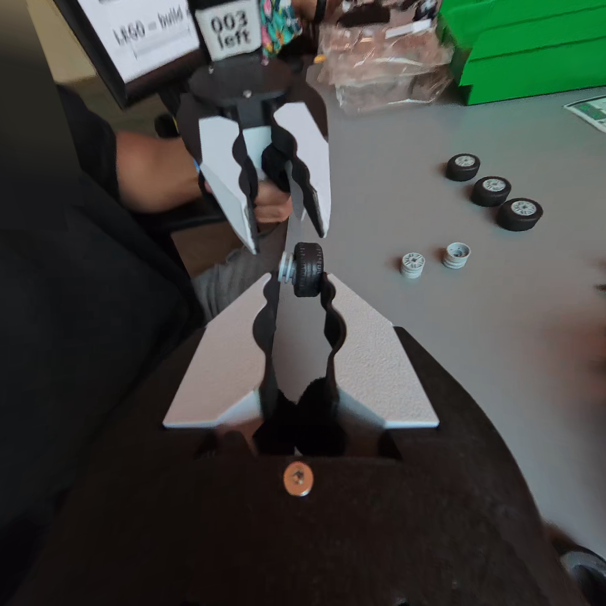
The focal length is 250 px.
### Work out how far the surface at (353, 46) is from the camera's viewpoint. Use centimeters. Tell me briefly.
Close to 35.0 centimetres.

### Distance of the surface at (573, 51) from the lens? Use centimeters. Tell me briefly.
The camera is 28.2 centimetres from the surface at (573, 51).

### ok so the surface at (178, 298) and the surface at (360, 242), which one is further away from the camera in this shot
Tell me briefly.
The surface at (178, 298) is the more distant one.

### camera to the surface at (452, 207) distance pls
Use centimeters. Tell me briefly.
That's 25.6 centimetres.

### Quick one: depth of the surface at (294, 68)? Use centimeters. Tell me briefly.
About 72.0 centimetres.

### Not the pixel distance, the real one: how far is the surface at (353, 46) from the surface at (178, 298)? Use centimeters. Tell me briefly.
42.1 centimetres

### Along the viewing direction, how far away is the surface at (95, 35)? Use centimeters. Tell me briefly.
30.1 centimetres, roughly.

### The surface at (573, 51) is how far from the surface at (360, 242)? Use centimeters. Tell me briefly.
About 32.9 centimetres, straight-line.

